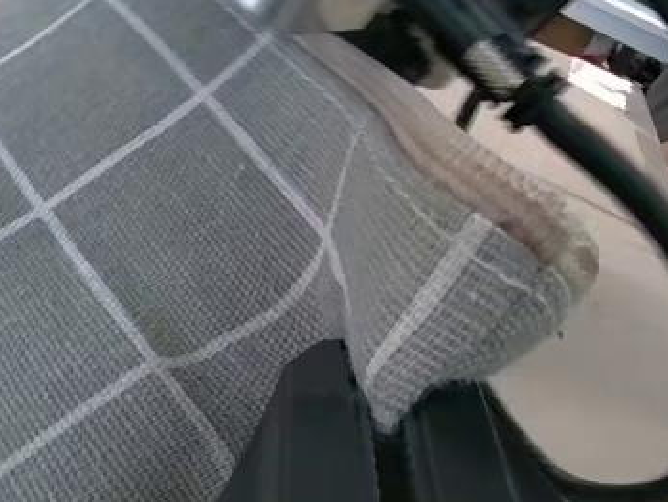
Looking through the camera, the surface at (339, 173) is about 10.8 cm away.
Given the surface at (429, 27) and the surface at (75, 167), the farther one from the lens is the surface at (75, 167).
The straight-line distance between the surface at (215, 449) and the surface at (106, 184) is 5.4 cm.
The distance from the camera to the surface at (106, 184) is 12.8 cm.
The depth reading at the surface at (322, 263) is 10.5 cm.
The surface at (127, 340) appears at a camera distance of 11.0 cm.
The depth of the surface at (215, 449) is 9.6 cm.
